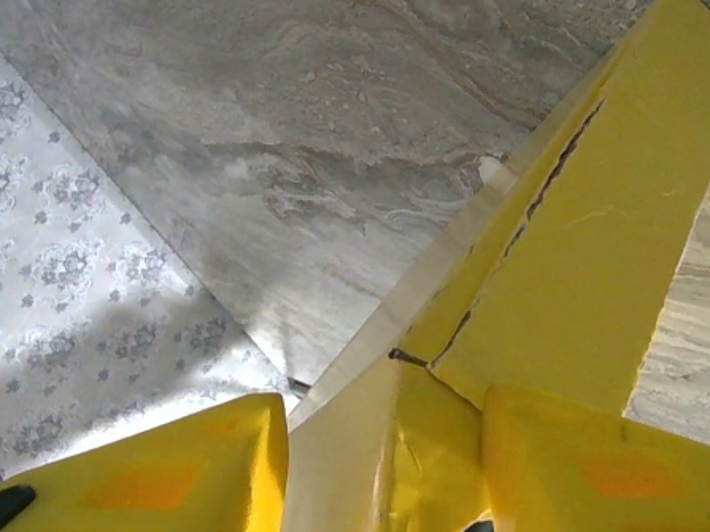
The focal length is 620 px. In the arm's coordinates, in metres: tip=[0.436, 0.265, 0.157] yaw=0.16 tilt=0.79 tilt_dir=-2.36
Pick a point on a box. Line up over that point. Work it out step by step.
Box: pixel (569, 262)
Going straight down, the gripper lands at: (426, 368)
Error right in the image: about 0.008 m
Error up in the image: about -0.008 m (as if seen from straight overhead; perspective puts the point's pixel above the landing spot)
Image right, in the arm's axes = (cos(yaw), sin(yaw)) = (cos(0.16), sin(0.16)) = (0.987, 0.159)
Image up, in the arm's axes = (-sin(yaw), cos(yaw)) = (-0.159, 0.987)
Move = error right * image right + error up * image up = 0.008 * (0.987, 0.159) + (-0.008) * (-0.159, 0.987) = (0.009, -0.007) m
Goal = tip + move = (0.436, 0.265) + (0.009, -0.007) = (0.445, 0.258) m
Length of the move = sqrt(0.009^2 + (-0.007)^2) = 0.011 m
Lined up to begin with (within 0.02 m)? 0.011 < 0.02, so yes
